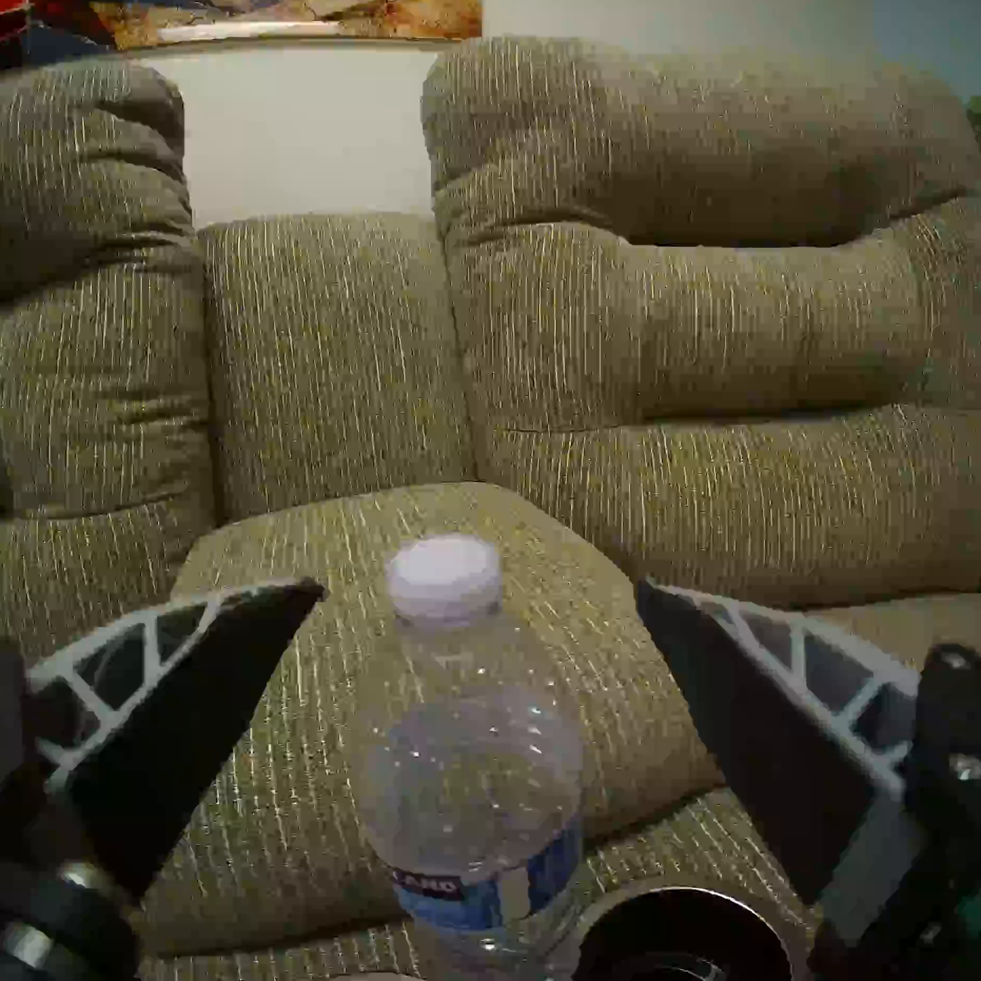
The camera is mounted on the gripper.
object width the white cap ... 1.1 in.
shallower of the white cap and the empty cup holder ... The white cap.
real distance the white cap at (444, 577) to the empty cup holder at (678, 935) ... 8.8 in.
